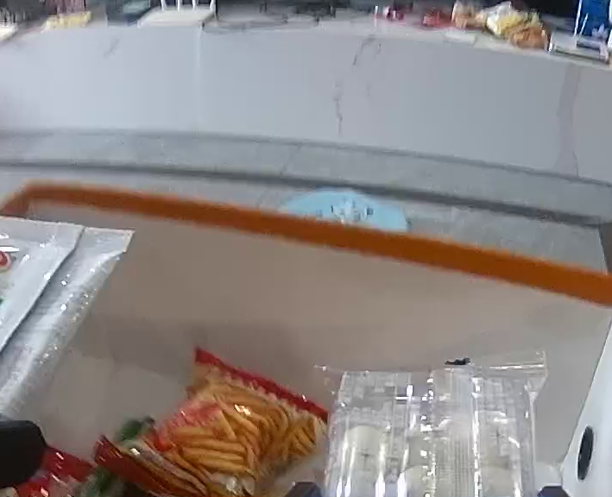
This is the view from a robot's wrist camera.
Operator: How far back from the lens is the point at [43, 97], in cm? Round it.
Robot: 179 centimetres
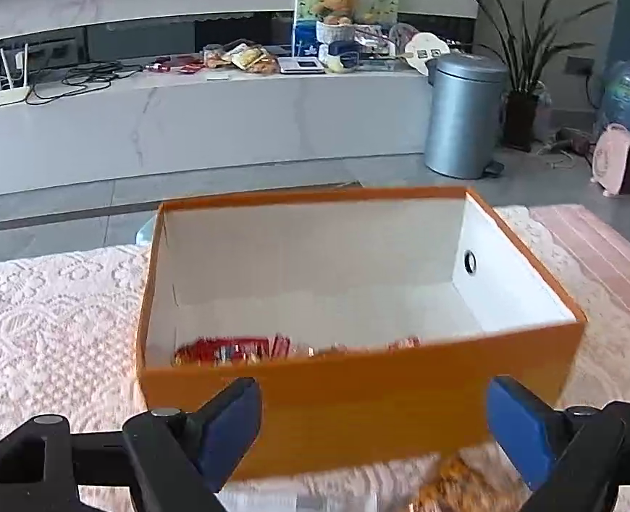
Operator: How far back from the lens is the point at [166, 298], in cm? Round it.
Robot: 44 centimetres
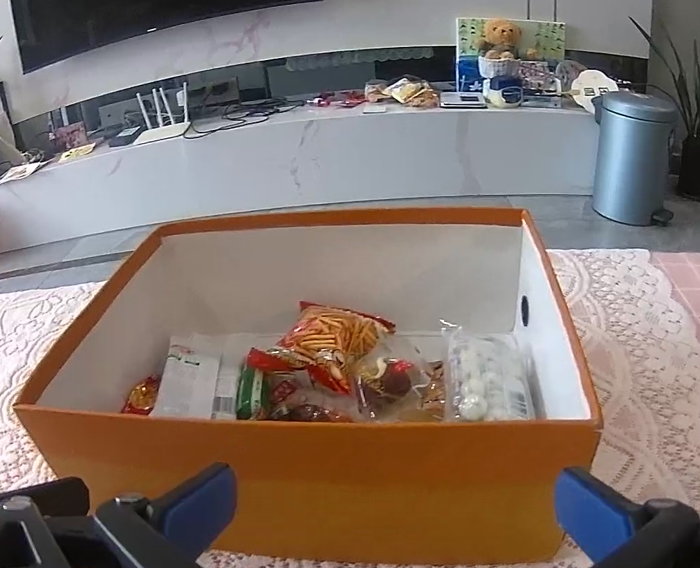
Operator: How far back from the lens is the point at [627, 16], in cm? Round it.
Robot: 153 centimetres
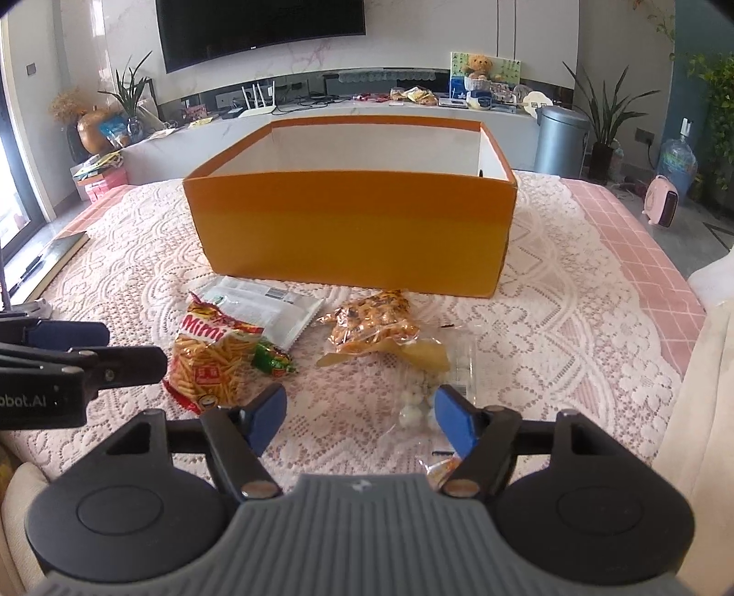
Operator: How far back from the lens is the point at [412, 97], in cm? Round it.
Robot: 152 centimetres
